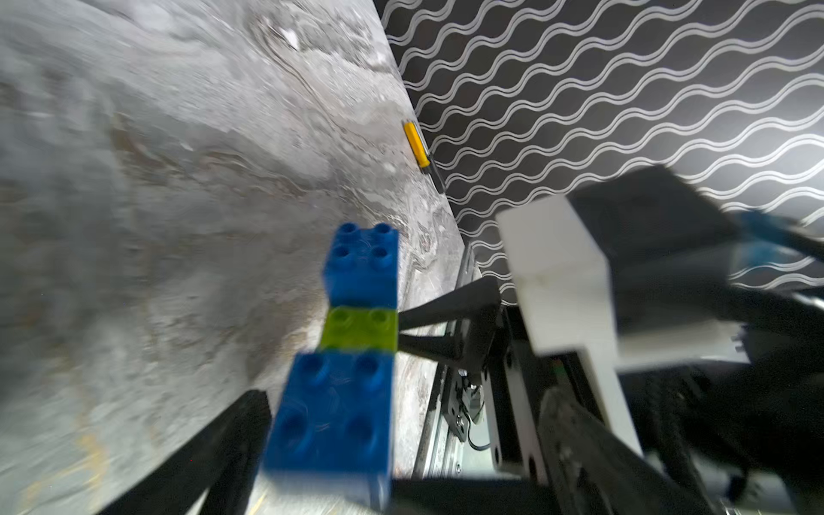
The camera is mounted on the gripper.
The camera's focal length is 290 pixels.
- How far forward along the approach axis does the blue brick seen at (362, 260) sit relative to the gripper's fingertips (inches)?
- 1.9 in.
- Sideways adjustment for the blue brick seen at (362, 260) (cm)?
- Left 1.9 cm.
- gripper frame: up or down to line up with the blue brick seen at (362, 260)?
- Up.
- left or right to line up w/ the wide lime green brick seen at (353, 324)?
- Left.
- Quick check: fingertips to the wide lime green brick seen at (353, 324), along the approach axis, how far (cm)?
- 3.1 cm.
